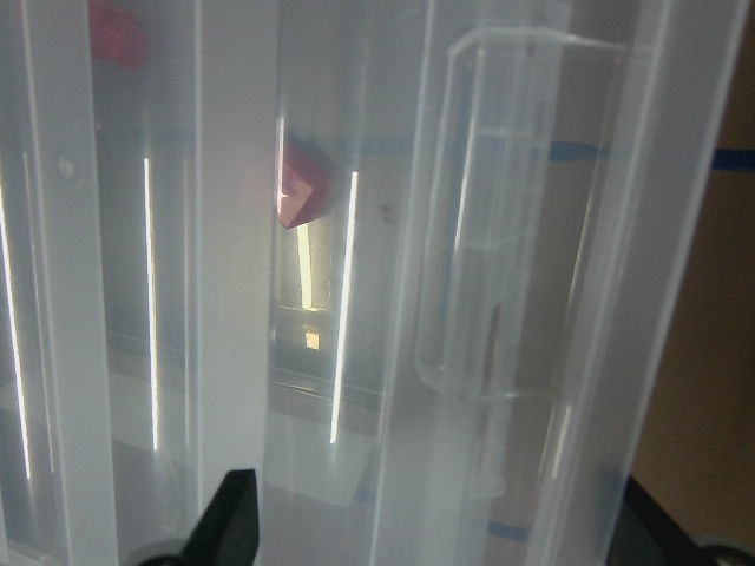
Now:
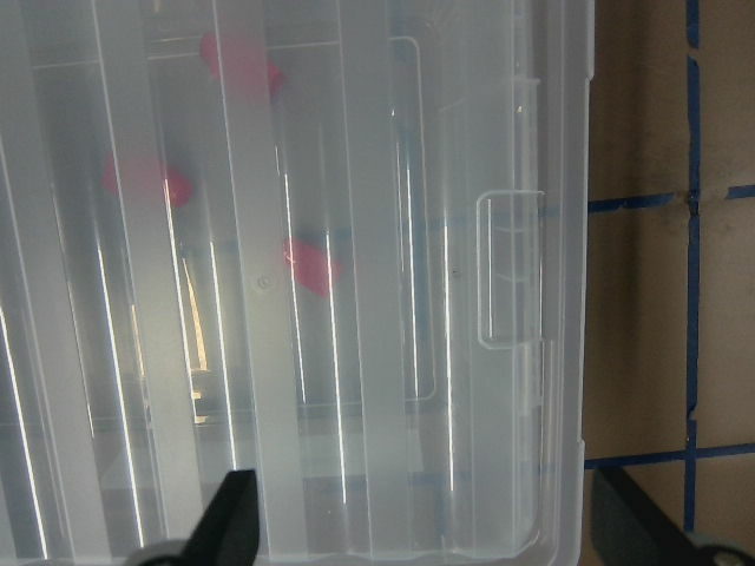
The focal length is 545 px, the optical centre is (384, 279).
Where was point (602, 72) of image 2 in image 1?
out of view
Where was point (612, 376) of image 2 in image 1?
[721, 450]
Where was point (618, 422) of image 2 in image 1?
[713, 521]
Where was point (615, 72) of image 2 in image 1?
out of view
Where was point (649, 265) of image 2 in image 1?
out of view
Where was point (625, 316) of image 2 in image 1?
out of view
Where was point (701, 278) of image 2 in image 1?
out of view
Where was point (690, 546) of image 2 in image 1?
on the gripper
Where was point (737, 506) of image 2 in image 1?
out of view
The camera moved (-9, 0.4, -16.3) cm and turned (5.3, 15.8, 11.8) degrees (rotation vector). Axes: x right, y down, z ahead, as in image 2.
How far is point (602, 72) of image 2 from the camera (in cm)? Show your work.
Same point in image 1: out of view, so can't triangulate
Estimated depth ≈ 44.3 cm
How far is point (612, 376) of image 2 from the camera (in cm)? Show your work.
Same point in image 1: (721, 450)
Lens distortion: small
Without the rotation = (721, 450) rotated by (-5.3, -15.8, -11.8) degrees = (575, 430)
Disparity in y = 430 − 376 = 54 px
Pixels from centre = 430 − 279 = 151 px
Depth = (focal length × move down − pixels from centre × move ahead) ÷ disparity = (545 × 0.4 − 151 × (-16.3)) ÷ 54 = (218 − (-2461.3)) ÷ 54 = 2679.3 ÷ 54 = 49.6 cm
